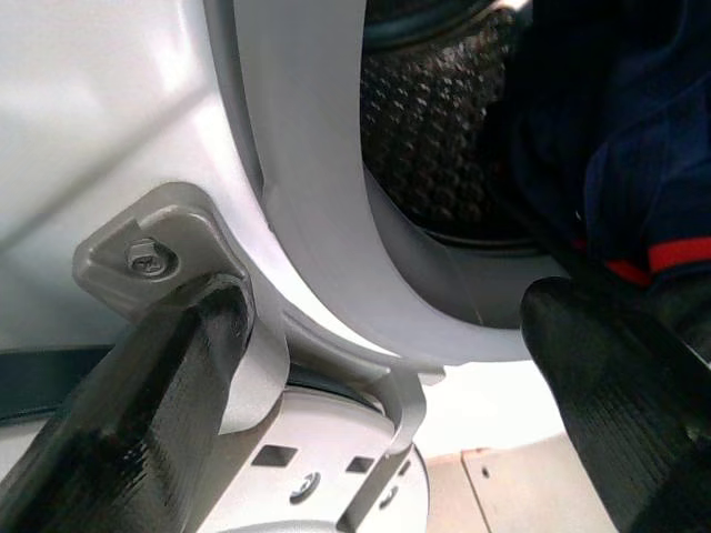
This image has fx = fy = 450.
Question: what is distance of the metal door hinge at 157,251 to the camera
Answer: 10.5 centimeters

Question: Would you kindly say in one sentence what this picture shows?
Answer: The picture shows a close-up of a gripper's two dark fingers at the open door of a front-loading laundry machine, with navy and red fabric at its opening.

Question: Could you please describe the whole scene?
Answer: A front-loading washer or dryer stands open, with a grey rim around its dark, textured metal drum and a grey hinge fixed to its light-coloured front. Dark navy fabric with a red stripe is at the opening on the right. Two dark gripper fingers reach in from the lower left and right, and a light tan surface is visible at the bottom.

